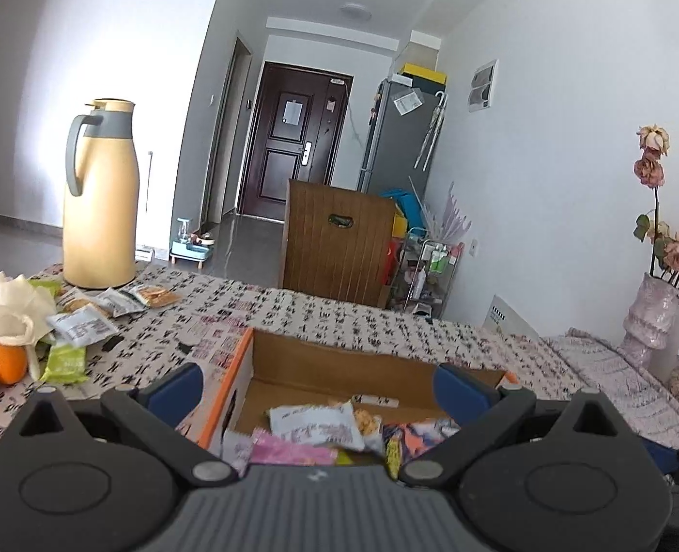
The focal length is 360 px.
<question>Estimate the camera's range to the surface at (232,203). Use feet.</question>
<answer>14.6 feet.</answer>
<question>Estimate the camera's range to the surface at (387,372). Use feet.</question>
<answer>1.4 feet.</answer>
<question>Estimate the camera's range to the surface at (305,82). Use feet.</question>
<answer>14.0 feet.</answer>
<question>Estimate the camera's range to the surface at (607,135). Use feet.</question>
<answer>3.1 feet.</answer>
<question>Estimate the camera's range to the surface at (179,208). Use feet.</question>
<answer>8.9 feet.</answer>
